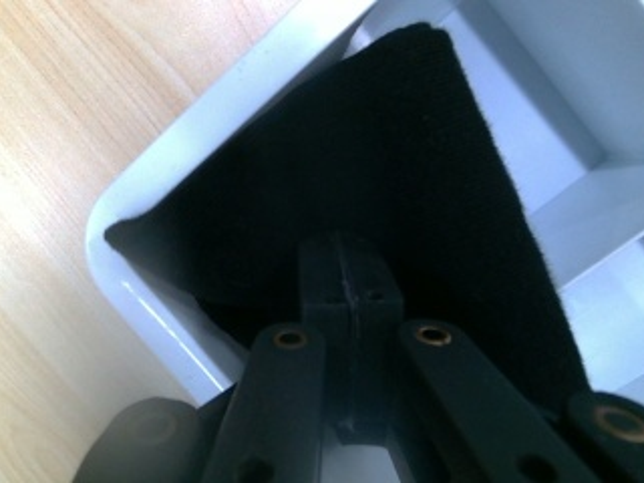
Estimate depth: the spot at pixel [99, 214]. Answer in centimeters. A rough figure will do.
Around 8 centimeters
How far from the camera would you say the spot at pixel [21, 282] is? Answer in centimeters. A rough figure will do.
Around 18 centimeters
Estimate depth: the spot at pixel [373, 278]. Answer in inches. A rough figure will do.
Around 3 inches
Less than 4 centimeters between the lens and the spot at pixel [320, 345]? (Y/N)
N
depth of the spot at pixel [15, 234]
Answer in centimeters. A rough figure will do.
Around 17 centimeters
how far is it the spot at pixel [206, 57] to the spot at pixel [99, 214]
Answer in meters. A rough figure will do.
Around 0.09 meters
